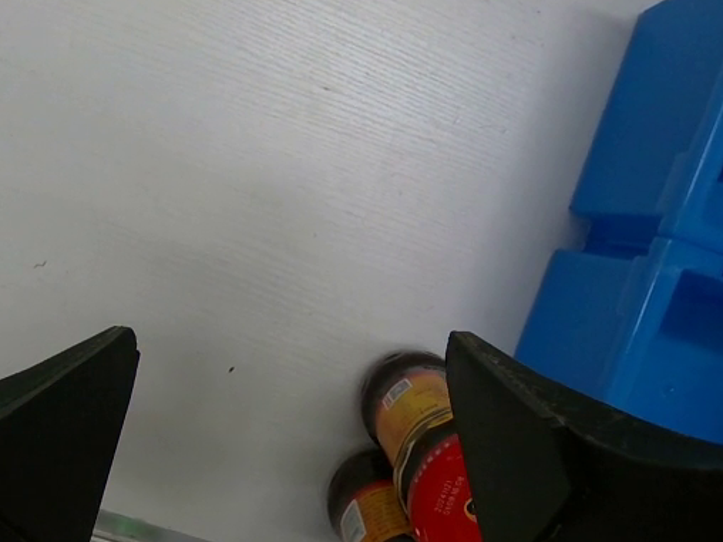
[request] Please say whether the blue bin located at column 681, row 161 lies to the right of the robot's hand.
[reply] yes
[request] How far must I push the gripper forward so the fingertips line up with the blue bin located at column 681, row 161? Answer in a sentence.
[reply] It's 0.119m.
